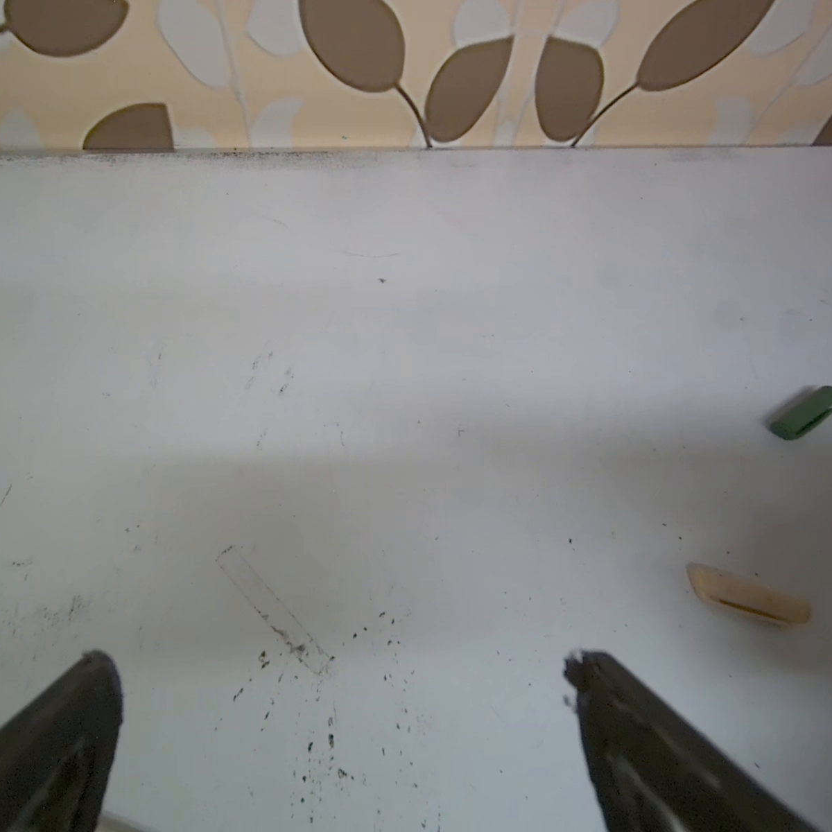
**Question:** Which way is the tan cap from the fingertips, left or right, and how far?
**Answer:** 22.6 cm to the right

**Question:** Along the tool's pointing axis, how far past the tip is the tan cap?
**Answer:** 12.6 cm

